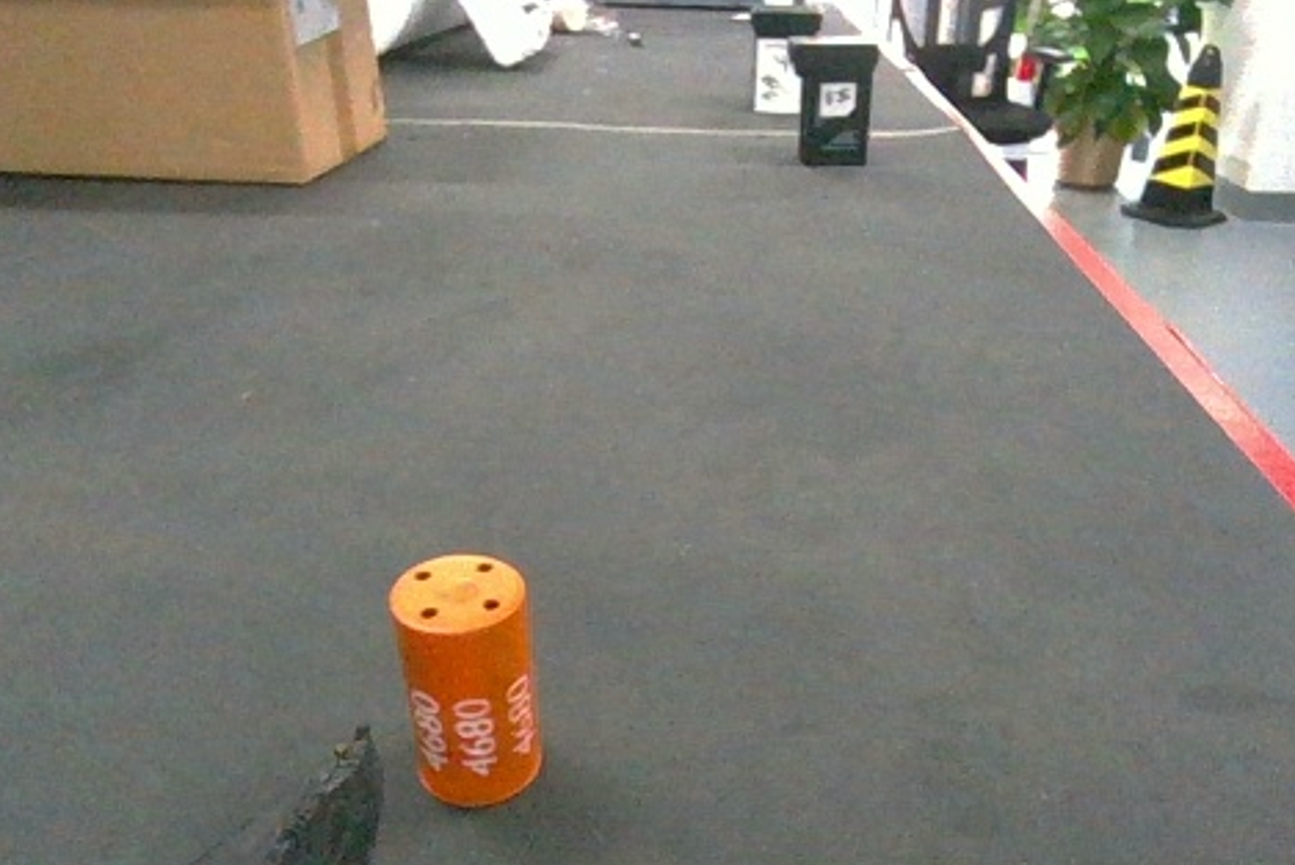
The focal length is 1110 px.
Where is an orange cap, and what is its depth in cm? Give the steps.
Pixel: (468, 683)
Edge pixels: (450, 557), (492, 805)
Size in the image = sqrt((492 - 450)**2 + (805 - 557)**2) = 252 px
Real size ~ 9.0 cm
Distance from the camera = focal length * real size / size in the image = 1110 * 9.0 / 252 = 39.6 cm
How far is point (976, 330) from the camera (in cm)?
84.3
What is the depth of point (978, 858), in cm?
38.4
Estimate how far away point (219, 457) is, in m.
0.632
